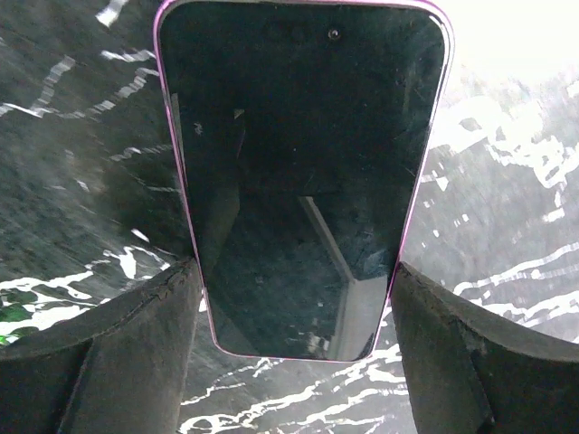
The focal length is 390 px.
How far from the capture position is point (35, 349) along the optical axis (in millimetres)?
65

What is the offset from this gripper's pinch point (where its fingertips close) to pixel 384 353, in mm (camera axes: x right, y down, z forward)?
(49, 54, 59)

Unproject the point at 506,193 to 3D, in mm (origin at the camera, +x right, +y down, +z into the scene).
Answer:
(82, -9, 144)

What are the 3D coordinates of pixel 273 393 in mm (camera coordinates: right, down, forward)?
(-9, 102, 225)

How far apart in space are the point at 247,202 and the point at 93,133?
0.05 metres

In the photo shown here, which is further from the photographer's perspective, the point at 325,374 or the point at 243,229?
the point at 325,374

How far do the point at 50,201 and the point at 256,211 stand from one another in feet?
0.22

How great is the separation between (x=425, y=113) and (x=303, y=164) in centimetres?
3.6

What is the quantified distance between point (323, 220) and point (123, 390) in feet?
0.24

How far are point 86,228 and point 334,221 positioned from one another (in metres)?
0.09

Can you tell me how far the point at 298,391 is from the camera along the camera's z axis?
22.6 cm

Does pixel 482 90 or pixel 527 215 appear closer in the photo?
pixel 482 90

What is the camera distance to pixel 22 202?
0.418 ft

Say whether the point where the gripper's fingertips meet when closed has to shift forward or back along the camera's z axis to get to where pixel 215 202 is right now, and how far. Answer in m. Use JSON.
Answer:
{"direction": "back", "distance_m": 0.024}

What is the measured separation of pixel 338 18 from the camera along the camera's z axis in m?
0.09

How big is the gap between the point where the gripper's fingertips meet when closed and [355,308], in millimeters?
31

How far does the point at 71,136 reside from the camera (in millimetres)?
115

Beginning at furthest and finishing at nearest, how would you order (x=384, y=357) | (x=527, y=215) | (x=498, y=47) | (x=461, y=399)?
(x=384, y=357)
(x=527, y=215)
(x=498, y=47)
(x=461, y=399)

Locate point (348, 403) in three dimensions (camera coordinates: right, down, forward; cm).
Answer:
(3.8, 11.8, 24.4)

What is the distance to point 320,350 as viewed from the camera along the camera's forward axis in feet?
0.58

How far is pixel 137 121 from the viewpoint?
0.11 m

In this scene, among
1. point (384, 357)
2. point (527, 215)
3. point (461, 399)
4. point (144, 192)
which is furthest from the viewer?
point (384, 357)

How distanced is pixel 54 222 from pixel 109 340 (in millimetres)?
75

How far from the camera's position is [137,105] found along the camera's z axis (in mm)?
110

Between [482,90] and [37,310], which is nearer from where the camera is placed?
[482,90]

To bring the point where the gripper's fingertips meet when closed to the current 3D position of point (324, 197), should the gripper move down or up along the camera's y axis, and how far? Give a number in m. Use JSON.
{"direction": "up", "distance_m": 0.025}

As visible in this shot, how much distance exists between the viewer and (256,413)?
240mm
